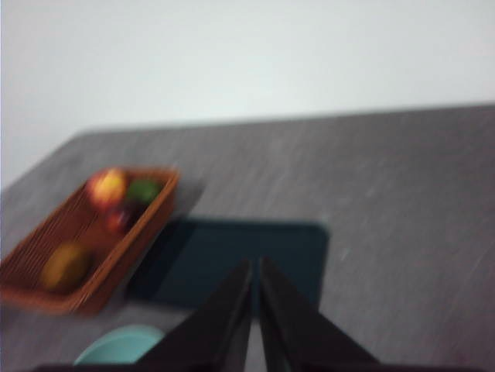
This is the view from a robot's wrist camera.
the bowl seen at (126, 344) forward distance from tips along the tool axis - 188 mm.
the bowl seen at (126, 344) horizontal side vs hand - Left.
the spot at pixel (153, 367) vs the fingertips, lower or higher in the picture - Lower.
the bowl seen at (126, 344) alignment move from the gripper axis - 138 mm to the left / 226 mm down.
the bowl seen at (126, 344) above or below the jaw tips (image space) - Below.
